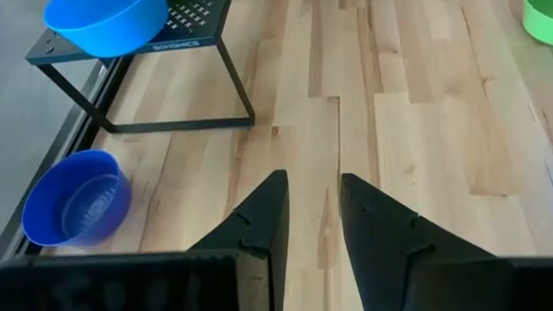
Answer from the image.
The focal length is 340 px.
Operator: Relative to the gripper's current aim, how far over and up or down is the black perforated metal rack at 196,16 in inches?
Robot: That's 4.2 inches left and 1.8 inches up.
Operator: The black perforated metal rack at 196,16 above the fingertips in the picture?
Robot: Yes.
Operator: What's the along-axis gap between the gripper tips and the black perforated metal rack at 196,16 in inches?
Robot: 10.7 inches.
